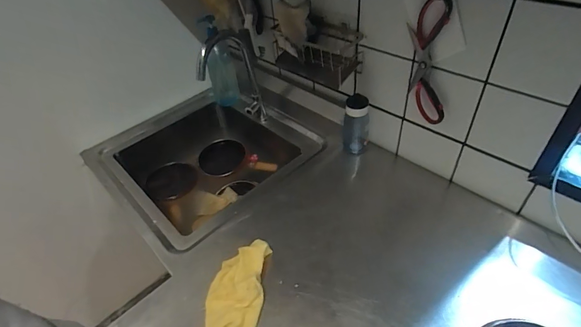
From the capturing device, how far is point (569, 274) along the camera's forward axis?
0.602 m

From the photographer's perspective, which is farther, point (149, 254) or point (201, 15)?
point (149, 254)

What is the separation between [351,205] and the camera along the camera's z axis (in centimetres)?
79.0

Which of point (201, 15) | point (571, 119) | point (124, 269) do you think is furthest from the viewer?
point (124, 269)

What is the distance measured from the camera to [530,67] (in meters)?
0.558

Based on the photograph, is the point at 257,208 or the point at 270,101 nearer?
the point at 257,208

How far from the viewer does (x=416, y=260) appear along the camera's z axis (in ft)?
2.173

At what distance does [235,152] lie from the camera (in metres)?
1.176

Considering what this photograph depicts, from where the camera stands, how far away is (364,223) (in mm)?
746

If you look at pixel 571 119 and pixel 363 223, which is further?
pixel 363 223

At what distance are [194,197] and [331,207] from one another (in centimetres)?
46.5

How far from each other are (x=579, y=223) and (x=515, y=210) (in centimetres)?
10.6

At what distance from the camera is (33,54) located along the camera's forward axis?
1.204 m

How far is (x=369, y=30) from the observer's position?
74.3 cm

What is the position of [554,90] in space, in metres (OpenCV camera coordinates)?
(0.438, -0.121, 0.547)

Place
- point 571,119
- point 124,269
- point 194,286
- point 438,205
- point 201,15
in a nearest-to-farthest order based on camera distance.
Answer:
point 571,119 → point 194,286 → point 438,205 → point 201,15 → point 124,269

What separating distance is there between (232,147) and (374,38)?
0.640 m

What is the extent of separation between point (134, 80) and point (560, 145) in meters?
1.286

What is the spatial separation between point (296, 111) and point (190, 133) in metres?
0.409

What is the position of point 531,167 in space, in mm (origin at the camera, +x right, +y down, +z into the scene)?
(470, 7, 643)

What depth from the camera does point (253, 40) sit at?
1014 mm

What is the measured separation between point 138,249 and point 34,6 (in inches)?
34.87

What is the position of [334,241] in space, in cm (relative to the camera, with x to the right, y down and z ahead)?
(9.5, 16.8, 71.0)
